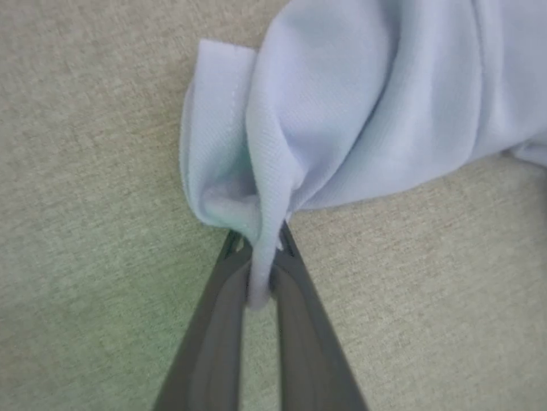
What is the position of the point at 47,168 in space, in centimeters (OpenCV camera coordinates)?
(-7.1, -1.2, 8.1)

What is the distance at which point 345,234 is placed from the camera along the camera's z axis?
106 millimetres

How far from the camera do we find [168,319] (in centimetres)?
9.4

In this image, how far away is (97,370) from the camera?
0.294ft

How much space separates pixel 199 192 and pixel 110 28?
0.193 feet

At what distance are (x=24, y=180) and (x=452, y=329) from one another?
0.17 meters

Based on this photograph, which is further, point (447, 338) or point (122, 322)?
point (447, 338)

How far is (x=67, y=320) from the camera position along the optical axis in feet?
0.28

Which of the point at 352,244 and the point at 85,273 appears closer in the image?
the point at 85,273

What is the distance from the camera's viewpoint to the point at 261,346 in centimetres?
10.3

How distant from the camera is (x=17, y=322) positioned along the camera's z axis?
0.08 meters

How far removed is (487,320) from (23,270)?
0.581ft

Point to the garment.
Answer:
(342, 115)

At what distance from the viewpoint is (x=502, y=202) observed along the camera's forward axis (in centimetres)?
12.4

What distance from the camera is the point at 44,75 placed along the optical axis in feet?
0.26

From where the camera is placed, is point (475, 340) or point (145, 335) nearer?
point (145, 335)

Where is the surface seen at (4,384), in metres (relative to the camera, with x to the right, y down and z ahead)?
(-0.088, 0.060, 0.083)

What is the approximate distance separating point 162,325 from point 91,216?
0.04m
